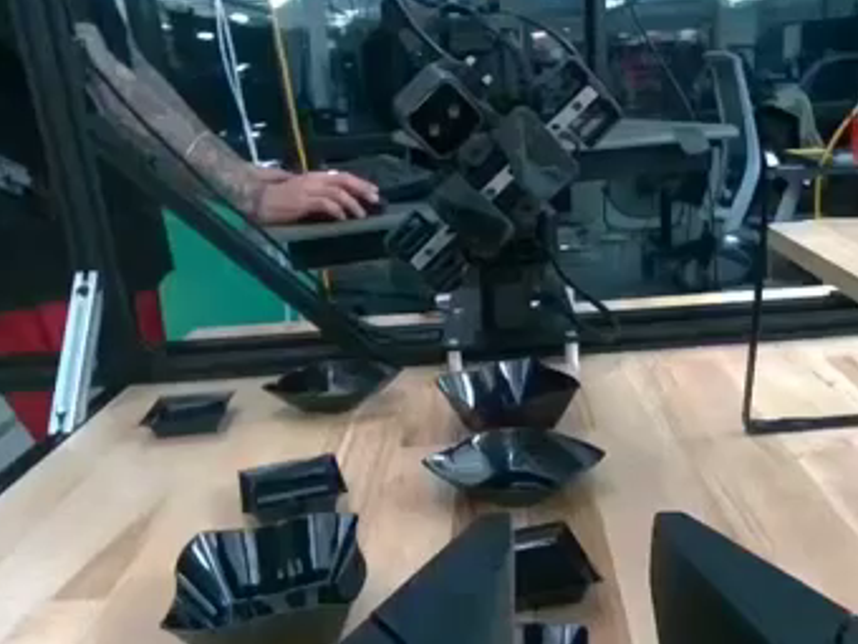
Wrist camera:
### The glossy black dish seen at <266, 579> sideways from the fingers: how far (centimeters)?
Something like 13.6 centimeters to the left.

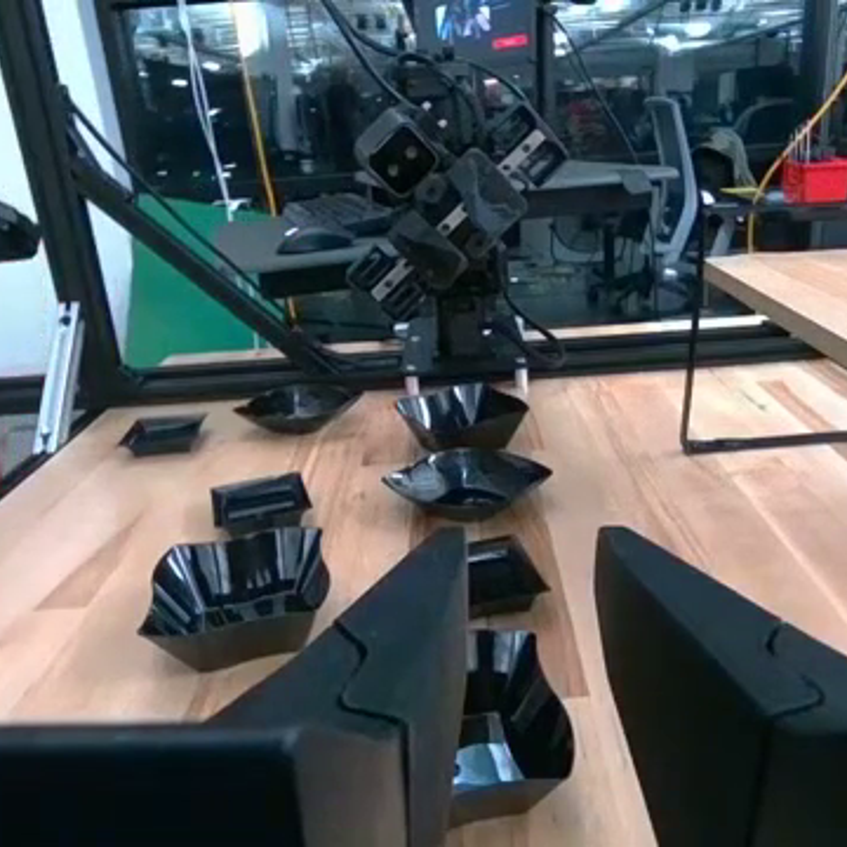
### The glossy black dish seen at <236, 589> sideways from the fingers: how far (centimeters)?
Something like 13.6 centimeters to the left.

